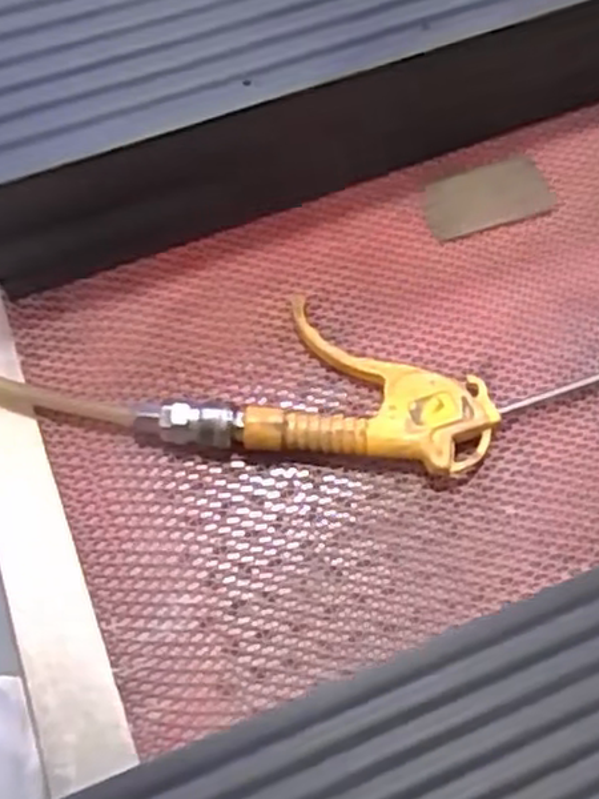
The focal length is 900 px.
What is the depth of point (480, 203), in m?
0.516
